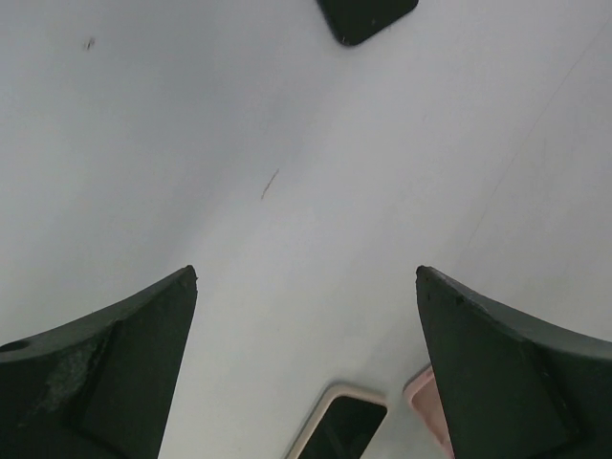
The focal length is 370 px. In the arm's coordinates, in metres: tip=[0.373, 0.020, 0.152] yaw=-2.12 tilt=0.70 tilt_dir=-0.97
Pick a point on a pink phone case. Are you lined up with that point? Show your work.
Pink phone case: pixel (422, 394)
Going straight down, the gripper lands at: (246, 211)
Offset right in the picture: about 0.174 m
Offset up in the picture: about -0.209 m
Picture right, in the arm's axes = (cos(yaw), sin(yaw)) = (cos(-2.12), sin(-2.12)) = (-0.522, -0.853)
Picture up, in the arm's axes = (-sin(yaw), cos(yaw)) = (0.853, -0.522)
Move = offset right * picture right + offset up * picture up = 0.174 * (-0.522, -0.853) + (-0.209) * (0.853, -0.522) = (-0.269, -0.039) m
New position = tip + move = (0.373, 0.020) + (-0.269, -0.039) = (0.104, -0.019) m
Length of the move = sqrt((-0.269)^2 + (-0.039)^2) = 0.272 m
Lined up (within 0.02 m)? 0.272 >= 0.02, so no
